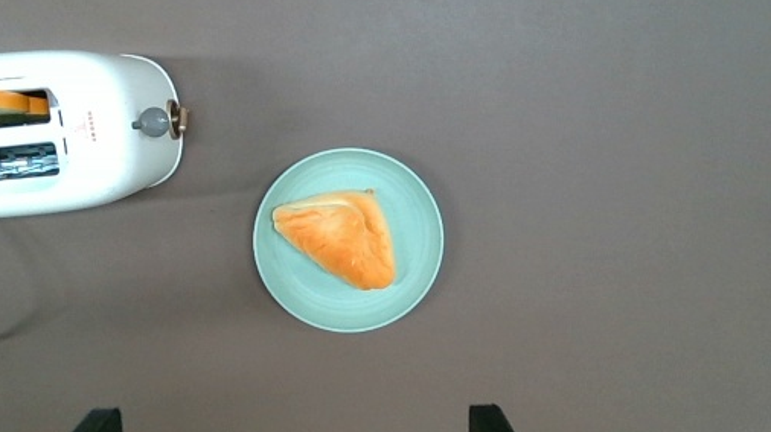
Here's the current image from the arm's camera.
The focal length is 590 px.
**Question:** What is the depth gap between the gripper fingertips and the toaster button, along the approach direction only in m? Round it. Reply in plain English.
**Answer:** I'd say 0.33 m.

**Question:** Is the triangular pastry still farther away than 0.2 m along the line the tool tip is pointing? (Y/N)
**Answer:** Y

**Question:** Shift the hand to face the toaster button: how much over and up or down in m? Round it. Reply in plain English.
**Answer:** It needs 0.14 m to the left and 0.07 m up.

